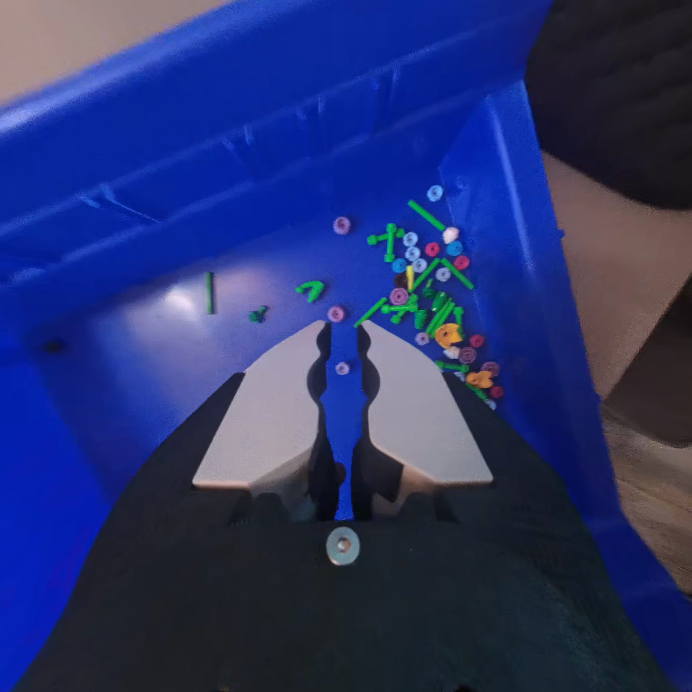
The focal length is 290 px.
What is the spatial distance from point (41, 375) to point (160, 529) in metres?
0.191

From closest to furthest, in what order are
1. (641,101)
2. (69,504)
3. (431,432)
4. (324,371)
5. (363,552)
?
1. (363,552)
2. (431,432)
3. (324,371)
4. (641,101)
5. (69,504)

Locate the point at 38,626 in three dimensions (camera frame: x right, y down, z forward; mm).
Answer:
(-148, 135, 140)

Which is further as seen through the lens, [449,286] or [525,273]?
[449,286]

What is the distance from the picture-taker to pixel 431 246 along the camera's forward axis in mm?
159

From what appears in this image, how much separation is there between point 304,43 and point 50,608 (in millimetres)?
258

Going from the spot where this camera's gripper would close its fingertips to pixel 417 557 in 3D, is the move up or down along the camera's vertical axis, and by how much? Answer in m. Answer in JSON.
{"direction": "down", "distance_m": 0.044}

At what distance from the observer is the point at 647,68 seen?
0.432ft

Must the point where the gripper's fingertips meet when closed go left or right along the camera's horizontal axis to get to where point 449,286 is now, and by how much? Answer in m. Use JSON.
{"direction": "right", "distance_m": 0.060}

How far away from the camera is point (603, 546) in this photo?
130mm

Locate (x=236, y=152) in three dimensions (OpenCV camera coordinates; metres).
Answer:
(-0.035, -0.062, 0.093)

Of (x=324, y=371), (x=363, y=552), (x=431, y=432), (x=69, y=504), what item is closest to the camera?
(x=363, y=552)

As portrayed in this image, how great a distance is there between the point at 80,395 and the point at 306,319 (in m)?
0.147

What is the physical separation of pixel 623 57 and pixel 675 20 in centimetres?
2.5

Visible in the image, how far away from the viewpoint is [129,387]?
0.177m

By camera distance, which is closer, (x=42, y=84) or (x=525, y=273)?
(x=525, y=273)

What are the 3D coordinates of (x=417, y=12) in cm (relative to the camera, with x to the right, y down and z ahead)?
(1.7, -8.0, 7.0)

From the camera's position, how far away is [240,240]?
157mm

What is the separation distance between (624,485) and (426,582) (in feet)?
4.527

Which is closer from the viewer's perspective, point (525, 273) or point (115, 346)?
point (525, 273)

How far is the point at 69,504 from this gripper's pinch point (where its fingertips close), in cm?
19.1

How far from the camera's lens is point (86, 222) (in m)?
0.101

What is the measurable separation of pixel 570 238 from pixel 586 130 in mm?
50

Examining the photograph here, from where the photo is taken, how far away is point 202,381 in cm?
17.6

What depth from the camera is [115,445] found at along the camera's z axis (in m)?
0.183

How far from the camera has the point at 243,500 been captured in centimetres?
6.1

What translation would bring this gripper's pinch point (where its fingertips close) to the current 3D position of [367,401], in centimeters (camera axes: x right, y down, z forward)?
(1.4, 4.3, 3.2)
